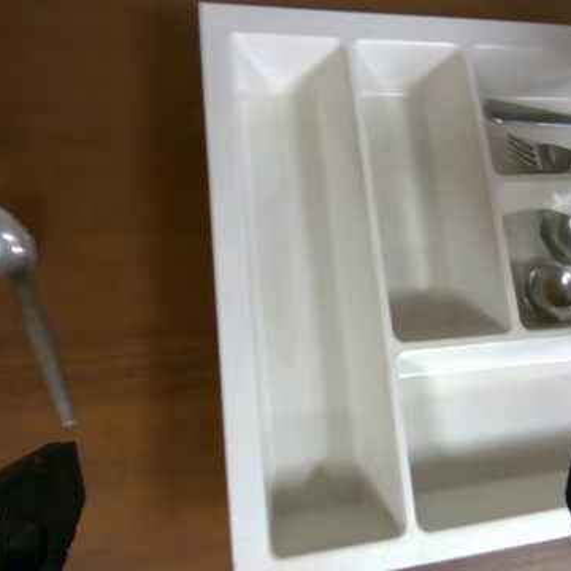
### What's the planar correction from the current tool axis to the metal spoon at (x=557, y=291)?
Right: 6.4 inches / down: 3.6 inches.

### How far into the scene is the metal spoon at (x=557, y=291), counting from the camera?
14.3 inches.

